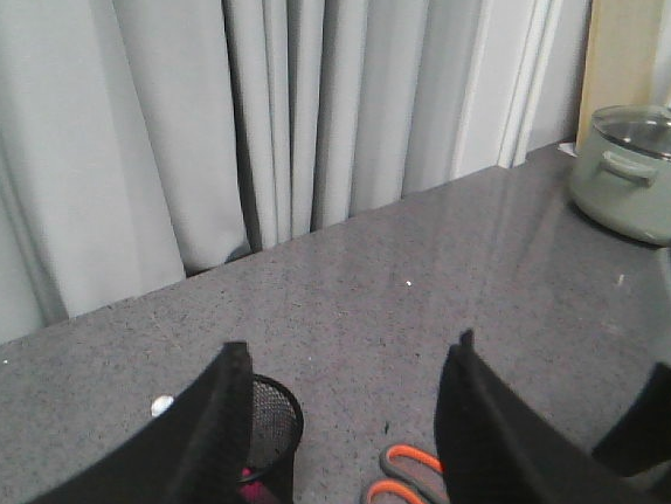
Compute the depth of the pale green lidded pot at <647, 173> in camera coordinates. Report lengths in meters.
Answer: 0.735
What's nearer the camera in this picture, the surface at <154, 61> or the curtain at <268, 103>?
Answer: surface at <154, 61>
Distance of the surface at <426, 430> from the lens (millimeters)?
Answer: 507
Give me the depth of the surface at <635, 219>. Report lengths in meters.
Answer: 0.778
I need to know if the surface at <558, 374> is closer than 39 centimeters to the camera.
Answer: no
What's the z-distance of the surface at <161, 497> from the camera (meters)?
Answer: 0.066
